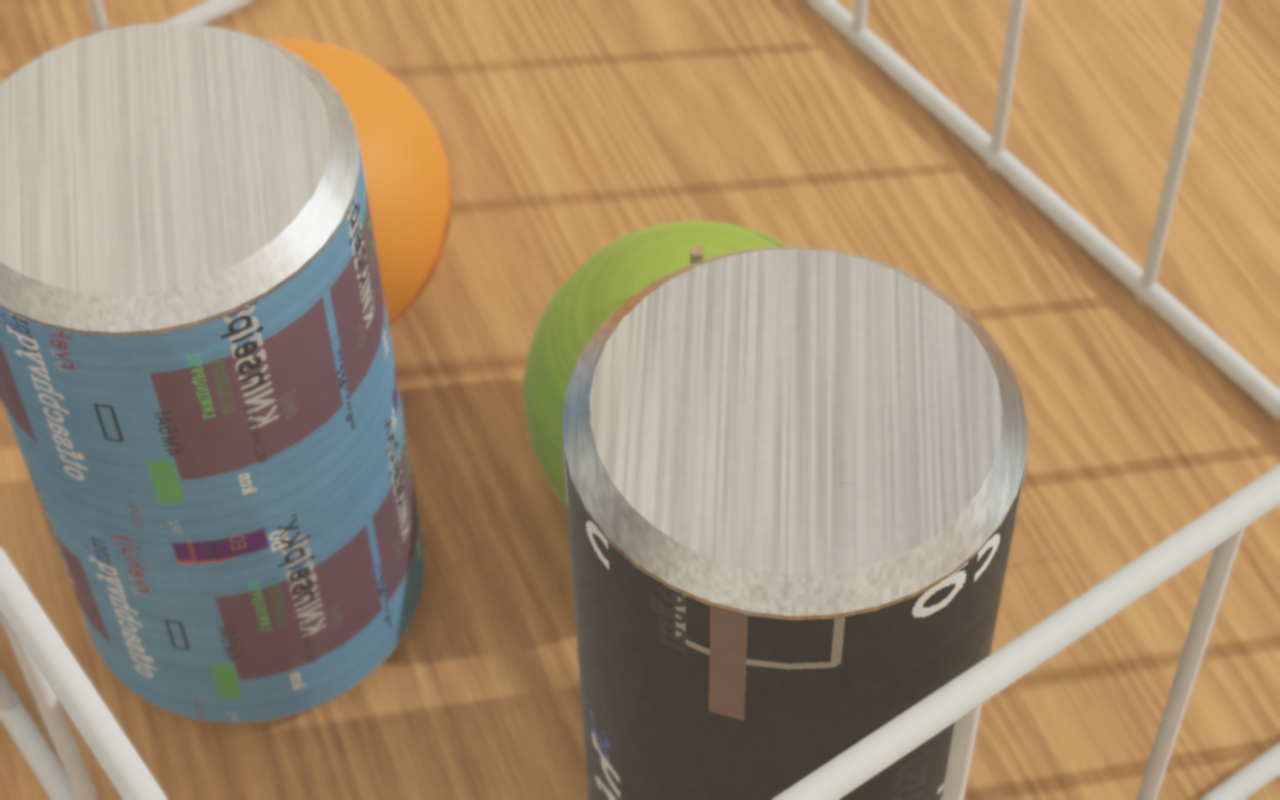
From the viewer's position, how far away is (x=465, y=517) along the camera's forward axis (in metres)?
0.47

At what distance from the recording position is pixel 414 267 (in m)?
0.47

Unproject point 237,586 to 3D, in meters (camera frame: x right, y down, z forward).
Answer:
(-0.069, 0.032, 0.397)

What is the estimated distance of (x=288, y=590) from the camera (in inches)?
15.88

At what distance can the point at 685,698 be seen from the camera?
0.34m

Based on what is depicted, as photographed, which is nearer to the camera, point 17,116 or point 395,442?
point 17,116

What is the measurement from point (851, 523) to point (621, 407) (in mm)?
37

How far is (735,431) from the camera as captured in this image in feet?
1.06

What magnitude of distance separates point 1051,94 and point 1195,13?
1.79 inches

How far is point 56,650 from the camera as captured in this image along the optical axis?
313 millimetres

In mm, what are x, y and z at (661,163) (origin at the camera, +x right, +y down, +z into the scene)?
(5, -53, 525)

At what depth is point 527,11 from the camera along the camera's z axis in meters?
0.56

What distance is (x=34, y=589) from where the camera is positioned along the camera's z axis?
0.46m

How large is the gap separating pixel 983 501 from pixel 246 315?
11.3 centimetres

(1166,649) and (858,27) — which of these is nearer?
(1166,649)

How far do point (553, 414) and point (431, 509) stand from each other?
52 millimetres

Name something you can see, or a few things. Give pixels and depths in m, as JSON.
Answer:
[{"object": "can", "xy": [783, 521], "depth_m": 0.315}]

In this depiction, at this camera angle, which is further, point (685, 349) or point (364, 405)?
point (364, 405)
